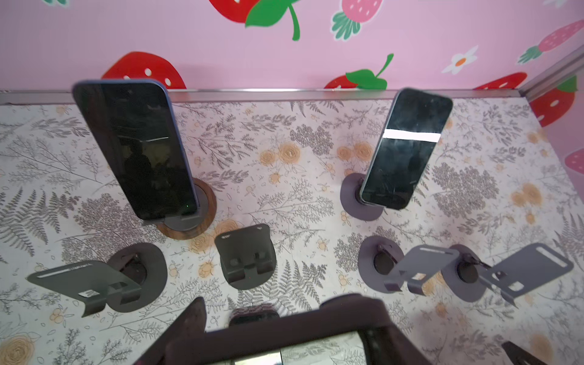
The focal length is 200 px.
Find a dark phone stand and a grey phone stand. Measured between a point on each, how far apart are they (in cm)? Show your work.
Dark phone stand: at (366, 212), depth ≈ 36.3 cm
Grey phone stand: at (244, 246), depth ≈ 22.8 cm
Gap in the image plane ≈ 19.1 cm
Depth gap = 36.3 − 22.8 = 13.5 cm
Straight-line distance = √(gap in the image plane² + depth gap²) = √(19.1² + 13.5²) = 23.4 cm
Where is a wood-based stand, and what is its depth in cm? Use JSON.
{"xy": [181, 228], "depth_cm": 30.7}
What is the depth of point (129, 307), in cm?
27.9
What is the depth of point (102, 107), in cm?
17.5
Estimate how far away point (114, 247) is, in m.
0.30
